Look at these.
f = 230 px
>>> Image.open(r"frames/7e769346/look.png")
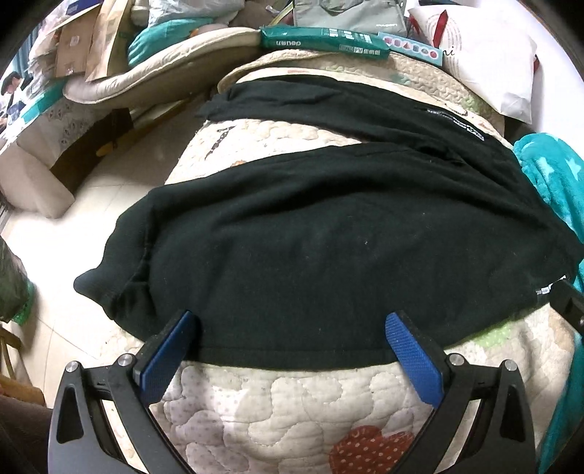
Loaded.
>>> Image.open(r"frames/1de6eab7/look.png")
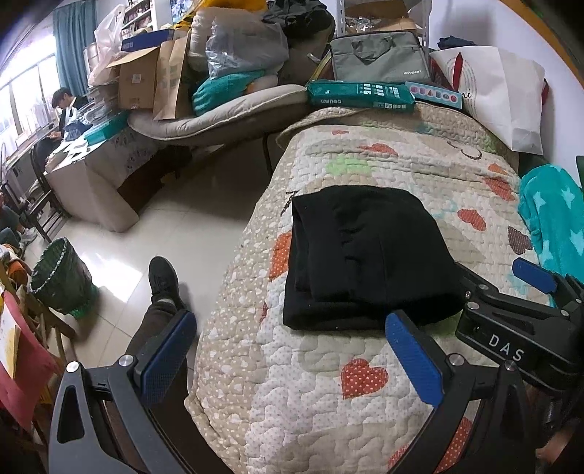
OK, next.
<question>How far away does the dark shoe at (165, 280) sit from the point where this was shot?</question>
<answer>The depth of the dark shoe at (165, 280) is 557 mm.</answer>
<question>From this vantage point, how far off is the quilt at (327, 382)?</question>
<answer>In this image, the depth of the quilt at (327, 382) is roughly 180 mm.</answer>
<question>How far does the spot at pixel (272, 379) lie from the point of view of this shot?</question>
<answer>Measured from the camera, the spot at pixel (272, 379) is 190 mm away.</answer>
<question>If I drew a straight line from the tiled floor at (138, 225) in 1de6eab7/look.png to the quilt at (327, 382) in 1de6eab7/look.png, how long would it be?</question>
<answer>From the tiled floor at (138, 225) in 1de6eab7/look.png to the quilt at (327, 382) in 1de6eab7/look.png it is 1098 mm.</answer>
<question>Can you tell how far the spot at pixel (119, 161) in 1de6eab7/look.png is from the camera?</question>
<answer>Looking through the camera, the spot at pixel (119, 161) in 1de6eab7/look.png is about 789 mm away.</answer>
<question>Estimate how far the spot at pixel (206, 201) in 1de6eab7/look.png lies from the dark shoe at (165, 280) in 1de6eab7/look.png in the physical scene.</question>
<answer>The Euclidean distance from the dark shoe at (165, 280) in 1de6eab7/look.png to the spot at pixel (206, 201) in 1de6eab7/look.png measures 518 mm.</answer>
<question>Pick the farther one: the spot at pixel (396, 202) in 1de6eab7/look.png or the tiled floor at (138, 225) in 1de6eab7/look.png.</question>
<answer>Out of the spot at pixel (396, 202) in 1de6eab7/look.png and the tiled floor at (138, 225) in 1de6eab7/look.png, the one further from the camera is the tiled floor at (138, 225) in 1de6eab7/look.png.</answer>
